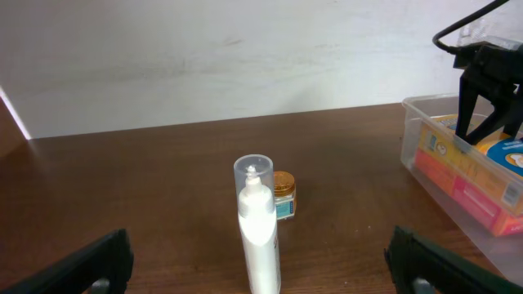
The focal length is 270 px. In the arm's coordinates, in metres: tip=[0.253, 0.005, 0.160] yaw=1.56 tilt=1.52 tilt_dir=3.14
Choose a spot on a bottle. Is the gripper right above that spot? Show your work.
Bottle: pixel (253, 166)
Going straight down, the gripper lands: below the image
Gap right in the image ≈ -0.008 m
Gap up in the image ≈ 0.094 m
Image right, in the arm's axes = (cos(yaw), sin(yaw)) = (cos(1.56), sin(1.56)) = (0.011, 1.000)
Image up, in the arm's axes = (-sin(yaw), cos(yaw)) = (-1.000, 0.011)
Move = gap right × image right + gap up × image up = -0.008 × (0.011, 1.000) + 0.094 × (-1.000, 0.011) = (-0.094, -0.007) m
Goal = tip + move = (0.253, 0.005) + (-0.094, -0.007) = (0.159, -0.002) m
Length of the move = √((-0.094)² + (-0.007)²) = 0.094 m
Lined up (within 0.02 m)? 0.094 ≥ 0.02, so no
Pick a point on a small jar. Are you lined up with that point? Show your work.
Small jar: pixel (283, 179)
Going straight down, the gripper lands: below the image
Gap right in the image ≈ 0.017 m
Gap up in the image ≈ 0.191 m
Image right, in the arm's axes = (cos(yaw), sin(yaw)) = (cos(1.56), sin(1.56)) = (0.011, 1.000)
Image up, in the arm's axes = (-sin(yaw), cos(yaw)) = (-1.000, 0.011)
Move = gap right × image right + gap up × image up = 0.017 × (0.011, 1.000) + 0.191 × (-1.000, 0.011) = (-0.191, 0.019) m
Goal = tip + move = (0.253, 0.005) + (-0.191, 0.019) = (0.062, 0.024) m
Length of the move = √((-0.191)² + 0.019²) = 0.192 m
Lined up (within 0.02 m)? 0.192 ≥ 0.02, so no
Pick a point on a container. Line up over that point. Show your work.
Container: pixel (447, 183)
Going straight down, the gripper lands: below the image
Gap right in the image ≈ 0.212 m
Gap up in the image ≈ 0.188 m
Image right, in the arm's axes = (cos(yaw), sin(yaw)) = (cos(1.56), sin(1.56)) = (0.011, 1.000)
Image up, in the arm's axes = (-sin(yaw), cos(yaw)) = (-1.000, 0.011)
Move = gap right × image right + gap up × image up = 0.212 × (0.011, 1.000) + 0.188 × (-1.000, 0.011) = (-0.186, 0.214) m
Goal = tip + move = (0.253, 0.005) + (-0.186, 0.214) = (0.067, 0.219) m
Length of the move = √((-0.186)² + 0.214²) = 0.284 m
Lined up already (within 0.02 m)? 0.284 ≥ 0.02, so no
